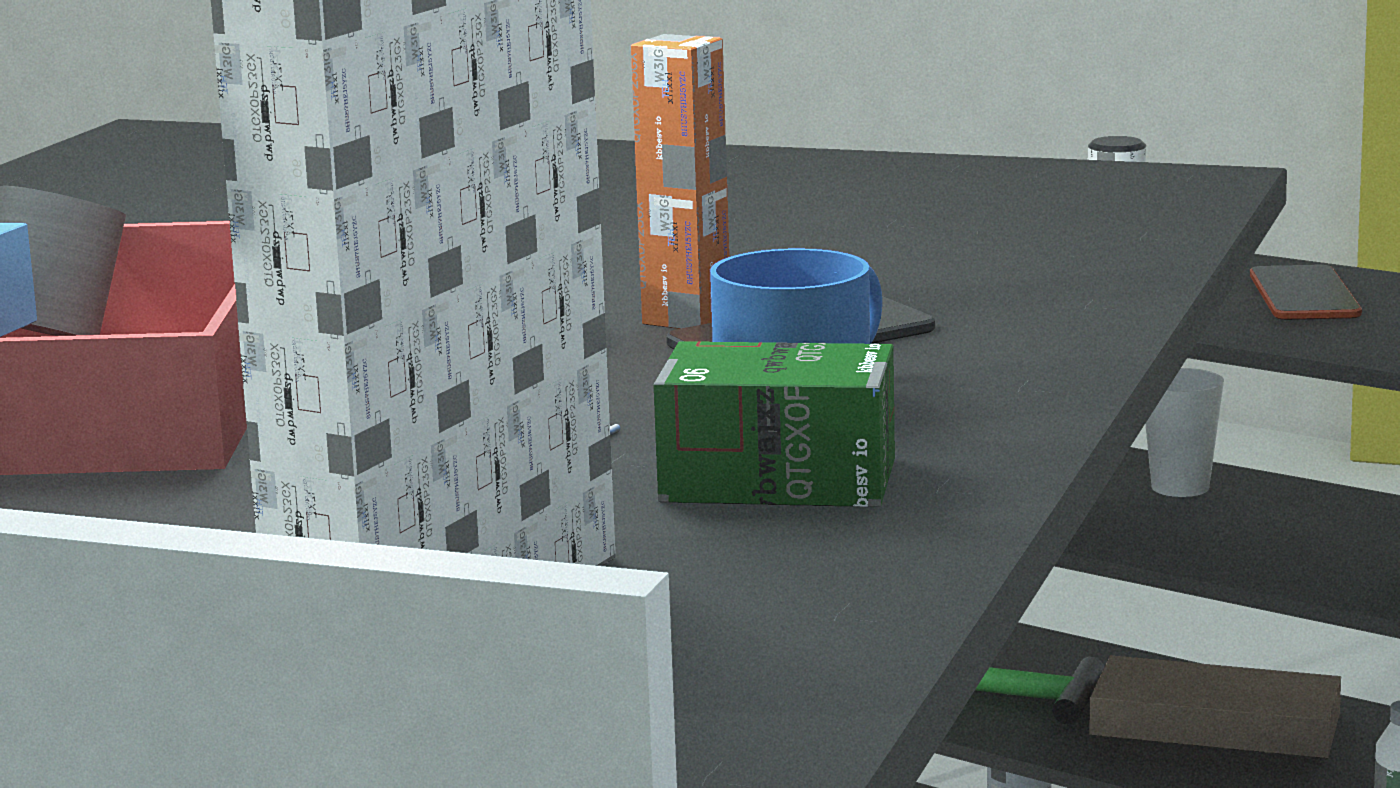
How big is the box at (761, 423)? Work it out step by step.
Physical size ≈ 12.4 cm
Edge pixels: (655, 422), (894, 425)
Apparent size = √((894 − 655)² + (425 − 422)²) = 239 px
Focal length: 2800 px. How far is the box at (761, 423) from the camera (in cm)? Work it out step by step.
Depth = focal length × physical size / apparent size = 2800 × 12.4 / 239 = 145.3 cm
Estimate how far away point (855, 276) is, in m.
1.536
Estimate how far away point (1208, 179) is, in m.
2.083
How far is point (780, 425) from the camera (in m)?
1.409
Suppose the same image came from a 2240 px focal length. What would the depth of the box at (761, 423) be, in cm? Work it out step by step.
Depth = focal length × physical size / apparent size = 2240 × 12.4 / 239 = 116.2 cm
